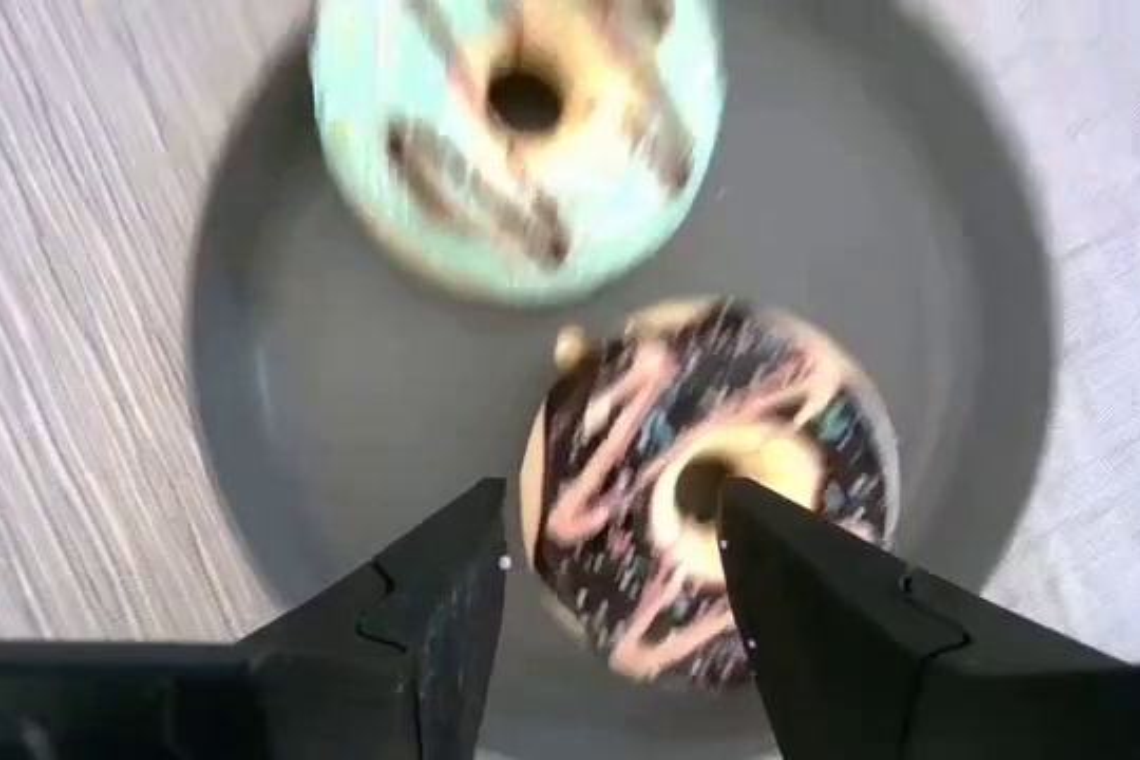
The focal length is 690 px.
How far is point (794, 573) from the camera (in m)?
0.076
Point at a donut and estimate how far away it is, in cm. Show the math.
Position in the image: (516, 201)
Edge pixels: (324, 153), (710, 153)
Size in the image = 710 - 324 = 386 px
Physical size ≈ 7.7 cm
Distance = focal length · physical size / size in the image = 690 · 7.7 / 386 = 13.8 cm
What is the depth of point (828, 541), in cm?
7.7
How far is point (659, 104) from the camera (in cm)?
13.5
